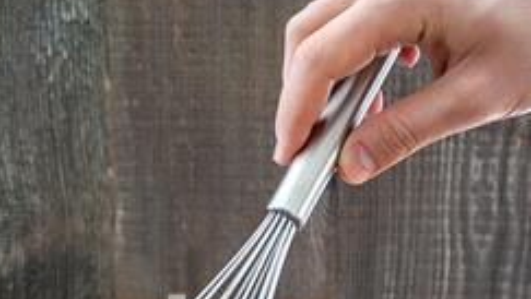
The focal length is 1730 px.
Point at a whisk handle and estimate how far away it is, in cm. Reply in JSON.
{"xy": [328, 140], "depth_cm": 80.8}
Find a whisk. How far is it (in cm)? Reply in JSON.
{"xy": [248, 282], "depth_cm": 85.2}
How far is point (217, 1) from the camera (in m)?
1.009
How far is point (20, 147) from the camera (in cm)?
104.1
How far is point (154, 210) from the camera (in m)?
1.051
